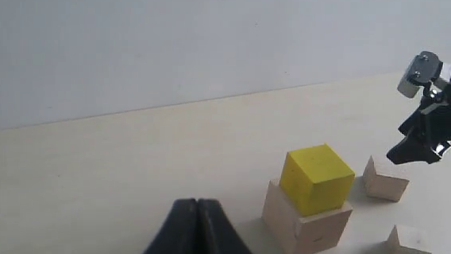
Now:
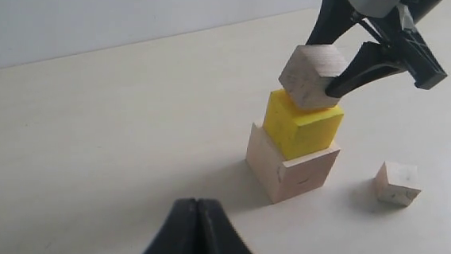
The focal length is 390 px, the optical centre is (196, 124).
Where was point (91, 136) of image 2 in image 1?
[118, 188]
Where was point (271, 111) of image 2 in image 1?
[287, 170]
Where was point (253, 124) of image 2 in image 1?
[270, 182]
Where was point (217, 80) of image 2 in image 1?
[236, 142]
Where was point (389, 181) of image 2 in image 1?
[400, 243]
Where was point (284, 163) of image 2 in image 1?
[301, 219]
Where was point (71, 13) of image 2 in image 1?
[107, 78]
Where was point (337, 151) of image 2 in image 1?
[350, 211]
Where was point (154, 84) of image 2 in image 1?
[177, 144]
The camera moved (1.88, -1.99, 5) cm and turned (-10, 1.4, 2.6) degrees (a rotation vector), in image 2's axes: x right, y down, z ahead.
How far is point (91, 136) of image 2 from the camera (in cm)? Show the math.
In image 1: (118, 188)
Lens distortion: small
With the camera's turn undone = (118, 188) rotated by (10, -1.4, -2.6) degrees = (111, 123)
Disparity in x = 111 - 91 = 20 px
Pixels from centre = 111 - 196 = -85 px
Depth = (focal length × move right - pixels from centre × move ahead) / disparity = (390 × 1.88 - (-85) × 5) / 20 = (733.2 - (-425)) / 20 = 1158.2 / 20 = 57.9 cm
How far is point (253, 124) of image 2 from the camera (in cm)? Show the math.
In image 1: (270, 182)
Lens distortion: small
With the camera's turn undone = (270, 182) rotated by (10, -1.4, -2.6) degrees = (260, 110)
Disparity in y = 110 - 124 = -14 px
Pixels from centre = 110 - 124 = -14 px
Depth = (focal length × move down - pixels from centre × move ahead) / disparity = (390 × (-1.99) - (-14) × 5) / (-14) = (-776.1 - (-70)) / (-14) = -706.1 / (-14) = 50.4 cm
